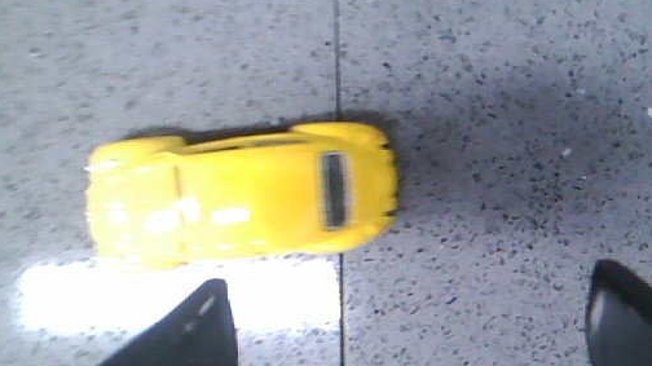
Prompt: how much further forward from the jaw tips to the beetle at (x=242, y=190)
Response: ~8.6 cm

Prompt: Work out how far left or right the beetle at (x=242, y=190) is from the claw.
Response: 5.5 cm left

